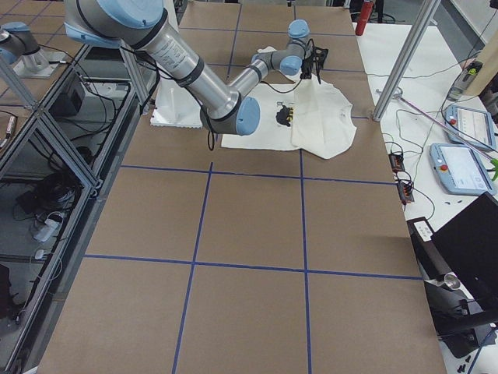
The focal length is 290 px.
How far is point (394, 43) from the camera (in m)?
2.041
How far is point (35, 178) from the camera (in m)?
2.128
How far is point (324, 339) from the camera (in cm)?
89.1
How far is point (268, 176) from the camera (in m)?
1.247
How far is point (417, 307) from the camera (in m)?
0.943
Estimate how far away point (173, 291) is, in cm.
97.1
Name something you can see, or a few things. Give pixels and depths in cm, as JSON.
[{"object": "aluminium frame equipment rack", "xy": [61, 157], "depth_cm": 181.6}, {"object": "red cylinder bottle", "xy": [366, 12], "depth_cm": 198.5}, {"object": "aluminium frame post", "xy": [426, 14], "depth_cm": 101.8}]
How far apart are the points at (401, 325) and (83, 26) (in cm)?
119.3
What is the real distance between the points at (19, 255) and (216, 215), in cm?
149.8
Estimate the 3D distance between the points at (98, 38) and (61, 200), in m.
1.704
